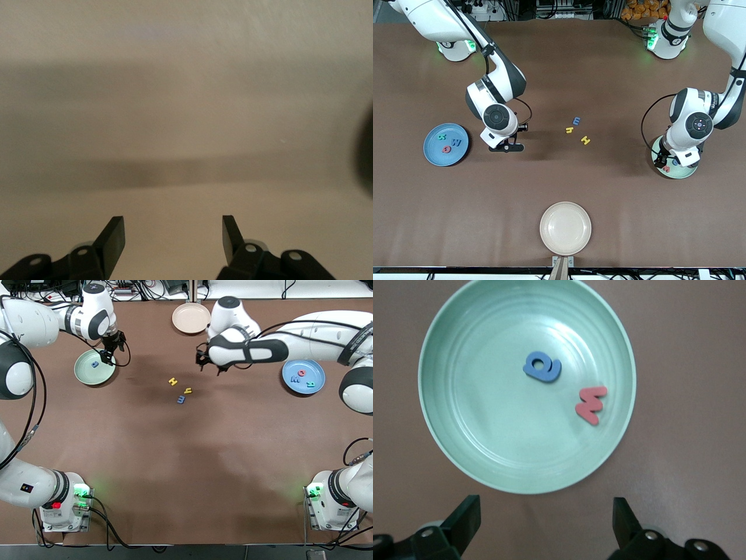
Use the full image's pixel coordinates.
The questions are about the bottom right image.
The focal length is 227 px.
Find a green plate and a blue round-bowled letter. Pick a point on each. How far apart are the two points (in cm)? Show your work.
Green plate: pixel (443, 431), depth ≈ 22.1 cm
Blue round-bowled letter: pixel (543, 367), depth ≈ 21.2 cm
Gap across the image ≈ 11.5 cm
Depth gap = 22.1 - 21.2 = 0.9 cm
Straight-line distance = √(gap across the image² + depth gap²) = √(11.5² + 0.9²) = 11.5 cm
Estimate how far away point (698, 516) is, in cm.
22.2
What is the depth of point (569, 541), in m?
0.241
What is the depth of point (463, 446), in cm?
22.6
